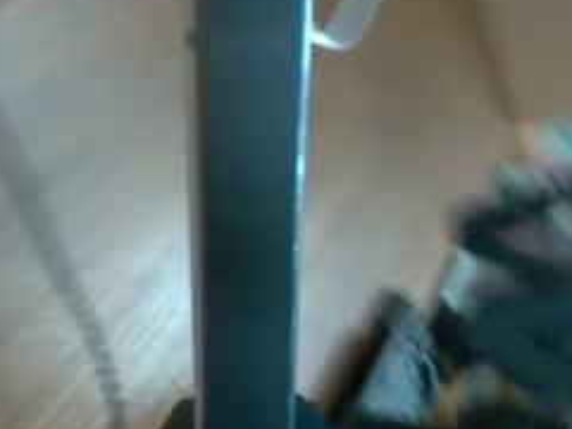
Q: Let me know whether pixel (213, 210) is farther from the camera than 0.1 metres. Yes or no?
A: No
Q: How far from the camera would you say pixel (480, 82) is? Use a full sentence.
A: From the look of it, pixel (480, 82) is 0.844 metres from the camera.
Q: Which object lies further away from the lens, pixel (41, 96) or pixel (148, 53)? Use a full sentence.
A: Of pixel (41, 96) and pixel (148, 53), the one farther from the camera is pixel (148, 53).
